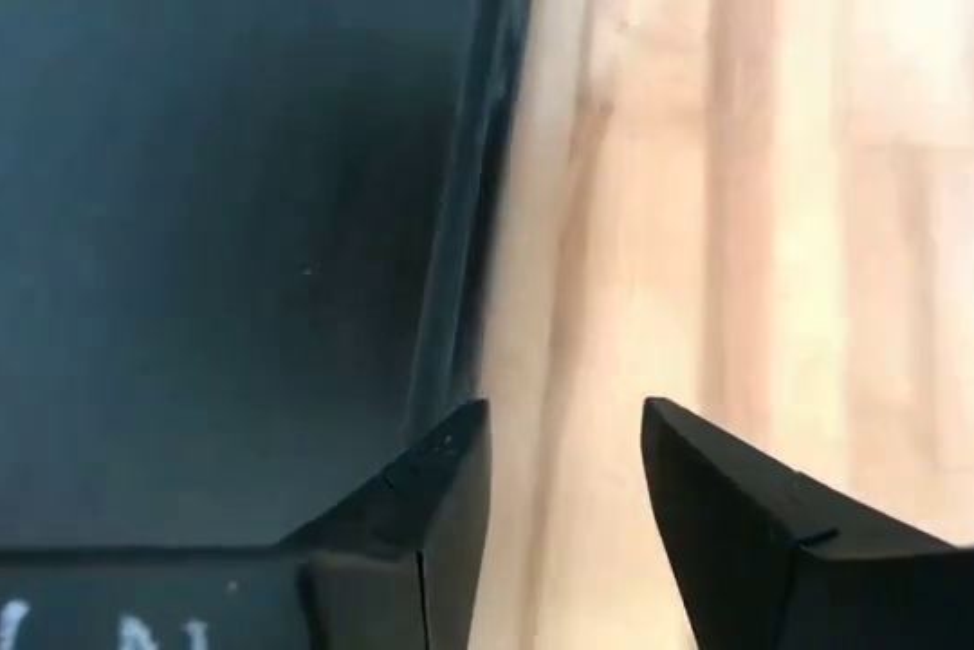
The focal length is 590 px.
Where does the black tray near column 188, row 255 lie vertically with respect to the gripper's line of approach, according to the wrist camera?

up: 14 millimetres

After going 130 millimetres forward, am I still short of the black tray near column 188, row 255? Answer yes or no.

no

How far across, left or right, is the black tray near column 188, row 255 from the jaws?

left: 116 millimetres

